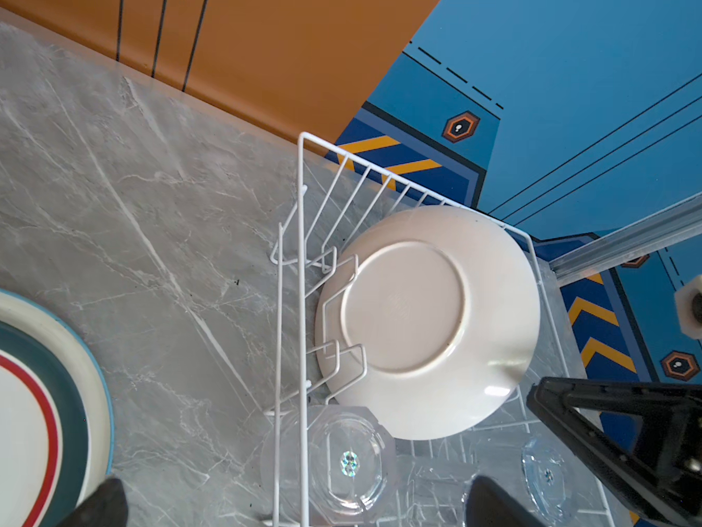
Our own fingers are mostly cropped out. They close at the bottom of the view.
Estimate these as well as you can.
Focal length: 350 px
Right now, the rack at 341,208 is 40.7 centimetres from the gripper tips.
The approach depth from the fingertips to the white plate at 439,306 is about 17.5 centimetres.
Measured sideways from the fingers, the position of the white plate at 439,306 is 11.0 centimetres right.
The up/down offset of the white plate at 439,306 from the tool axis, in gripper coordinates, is 3.9 centimetres down.
